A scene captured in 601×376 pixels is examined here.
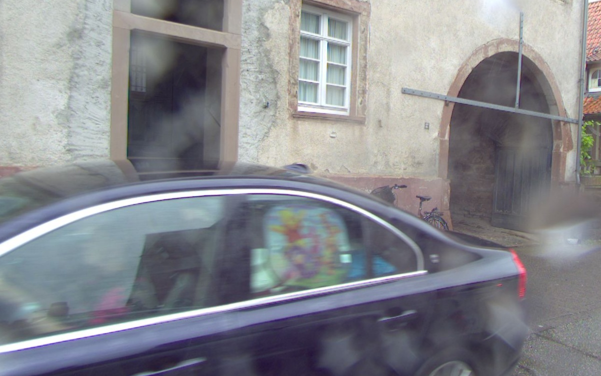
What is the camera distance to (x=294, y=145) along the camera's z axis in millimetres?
6717

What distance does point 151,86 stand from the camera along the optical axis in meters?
7.57

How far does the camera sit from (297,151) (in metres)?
6.79

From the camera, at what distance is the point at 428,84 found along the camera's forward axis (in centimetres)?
801

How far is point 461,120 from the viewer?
12696 millimetres

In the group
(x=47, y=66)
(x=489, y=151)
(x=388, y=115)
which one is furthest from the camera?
(x=489, y=151)

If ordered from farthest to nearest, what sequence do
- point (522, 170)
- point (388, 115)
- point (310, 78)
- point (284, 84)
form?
point (522, 170)
point (388, 115)
point (310, 78)
point (284, 84)

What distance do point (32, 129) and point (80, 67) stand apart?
77cm

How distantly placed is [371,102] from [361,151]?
2.48 ft

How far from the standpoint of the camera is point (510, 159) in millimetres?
11314

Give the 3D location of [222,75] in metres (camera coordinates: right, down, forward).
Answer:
(-0.95, -1.34, 6.18)

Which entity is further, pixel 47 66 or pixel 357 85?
pixel 357 85

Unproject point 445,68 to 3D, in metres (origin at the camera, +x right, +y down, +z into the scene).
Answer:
(2.49, -1.97, 8.24)

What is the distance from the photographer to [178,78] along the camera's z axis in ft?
25.3

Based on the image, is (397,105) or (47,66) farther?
(397,105)

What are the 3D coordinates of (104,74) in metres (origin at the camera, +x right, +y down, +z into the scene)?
(-2.07, -1.16, 5.45)

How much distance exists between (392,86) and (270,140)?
2.31 meters

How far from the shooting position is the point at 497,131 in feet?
38.0

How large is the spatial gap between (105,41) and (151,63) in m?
2.14

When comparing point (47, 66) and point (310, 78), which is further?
point (310, 78)

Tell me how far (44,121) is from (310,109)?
3253 millimetres

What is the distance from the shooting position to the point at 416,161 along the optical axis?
7987 millimetres

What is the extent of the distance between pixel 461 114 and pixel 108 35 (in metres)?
9.60
